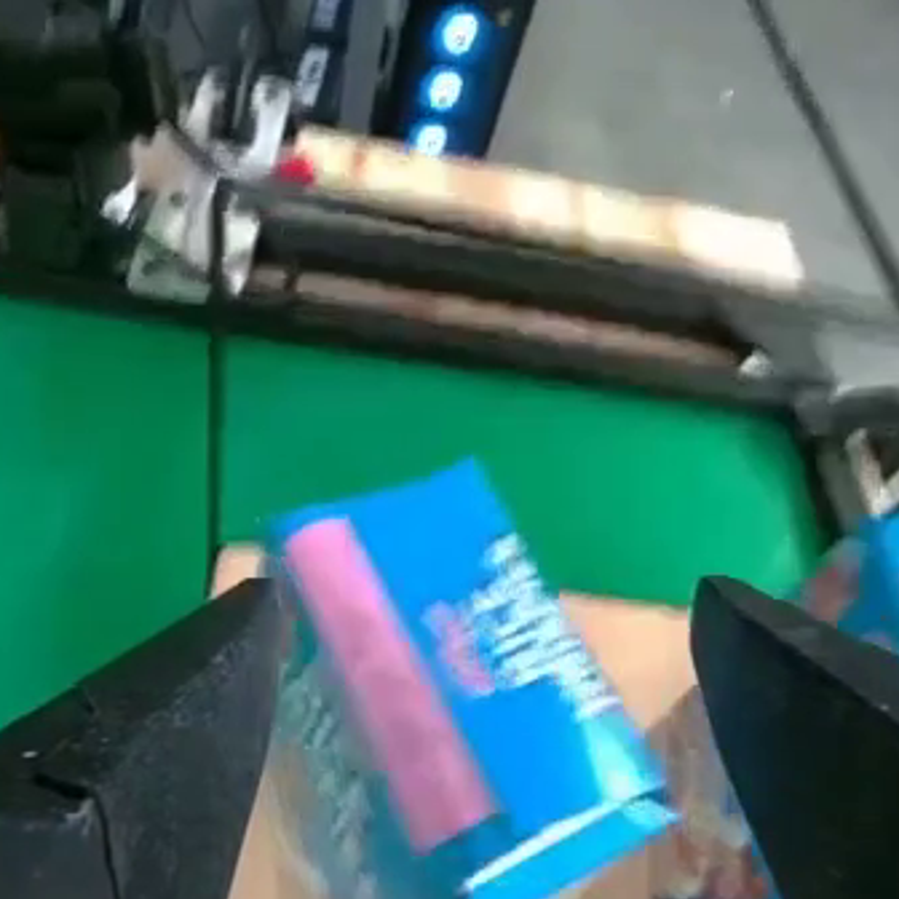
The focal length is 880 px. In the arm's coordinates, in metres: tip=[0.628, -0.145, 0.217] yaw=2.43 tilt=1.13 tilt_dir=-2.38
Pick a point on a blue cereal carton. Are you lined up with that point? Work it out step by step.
Blue cereal carton: at (469, 771)
Where the gripper would land, going straight down: (462, 720)
Gap right in the image ≈ 0.001 m
Gap up in the image ≈ -0.007 m
Image right, in the arm's axes = (cos(yaw), sin(yaw)) = (cos(2.43), sin(2.43)) = (-0.757, 0.653)
Image up, in the arm's axes = (-sin(yaw), cos(yaw)) = (-0.653, -0.757)
Move = gap right · image right + gap up · image up = 0.001 · (-0.757, 0.653) + (-0.007) · (-0.653, -0.757) = (0.004, 0.006) m
Goal = tip + move = (0.628, -0.145) + (0.004, 0.006) = (0.632, -0.139) m
Distance to move = √(0.004² + 0.006²) = 0.007 m
Lined up (within 0.02 m)? 0.007 < 0.02, so yes
